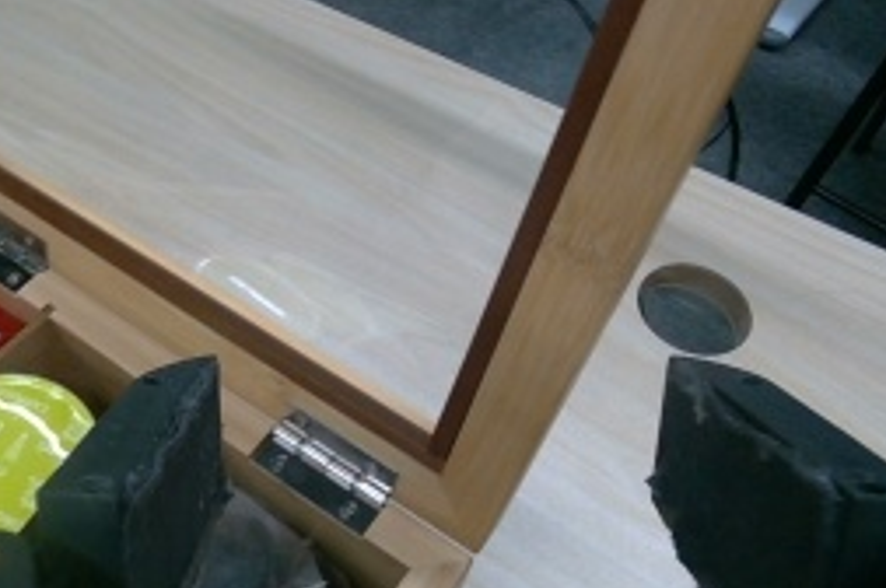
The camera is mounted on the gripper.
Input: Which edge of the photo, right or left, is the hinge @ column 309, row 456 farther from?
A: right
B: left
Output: A
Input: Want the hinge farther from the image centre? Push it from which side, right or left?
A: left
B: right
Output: B
